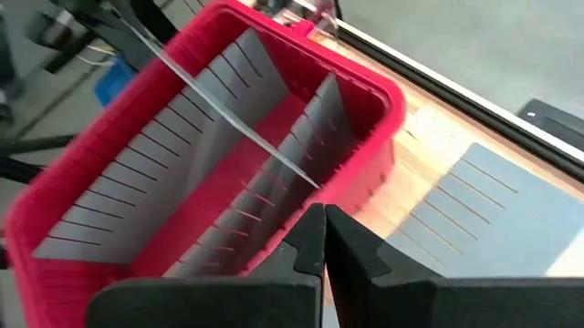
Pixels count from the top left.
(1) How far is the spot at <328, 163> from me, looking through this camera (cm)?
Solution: The spot at <328, 163> sits about 50.4 centimetres away.
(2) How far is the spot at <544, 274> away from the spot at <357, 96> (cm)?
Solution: ~35.2 centimetres
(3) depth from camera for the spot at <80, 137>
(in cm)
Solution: Depth: 52.3 centimetres.
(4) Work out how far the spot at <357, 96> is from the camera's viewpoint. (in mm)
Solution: The depth is 403 millimetres.
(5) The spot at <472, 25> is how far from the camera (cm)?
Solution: Roughly 149.1 centimetres.
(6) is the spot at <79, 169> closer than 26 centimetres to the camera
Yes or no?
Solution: No.
